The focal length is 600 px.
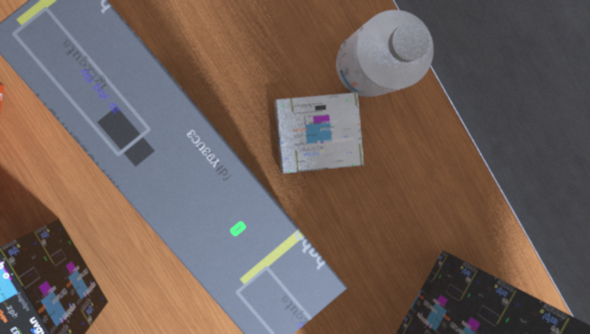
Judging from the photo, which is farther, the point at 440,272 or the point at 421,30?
the point at 440,272

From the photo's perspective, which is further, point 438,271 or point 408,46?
point 438,271

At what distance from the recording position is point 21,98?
1.920 ft

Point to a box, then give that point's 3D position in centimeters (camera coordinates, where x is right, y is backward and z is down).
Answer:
[319,132], at (2.4, -59.1, -3.4)

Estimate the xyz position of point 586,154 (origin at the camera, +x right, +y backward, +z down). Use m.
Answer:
(0.464, -0.960, -0.021)

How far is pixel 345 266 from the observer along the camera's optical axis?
2.064ft

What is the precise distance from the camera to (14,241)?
0.467 meters

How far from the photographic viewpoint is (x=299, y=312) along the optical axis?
30.5 cm

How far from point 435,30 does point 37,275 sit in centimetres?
96.3

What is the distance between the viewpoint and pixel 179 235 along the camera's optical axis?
29.6 centimetres

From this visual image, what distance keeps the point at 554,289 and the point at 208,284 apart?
0.489 m

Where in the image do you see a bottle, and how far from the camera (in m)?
(385, 54), 0.498 m

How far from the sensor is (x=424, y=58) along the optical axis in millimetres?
509

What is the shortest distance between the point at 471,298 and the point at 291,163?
0.207m

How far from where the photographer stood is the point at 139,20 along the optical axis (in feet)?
1.950

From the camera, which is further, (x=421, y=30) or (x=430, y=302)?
(x=430, y=302)

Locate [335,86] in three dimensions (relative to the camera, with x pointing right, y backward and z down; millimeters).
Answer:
(42, -619, -83)

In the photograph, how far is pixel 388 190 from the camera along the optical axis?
2.069ft

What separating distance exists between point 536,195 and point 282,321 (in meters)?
1.044
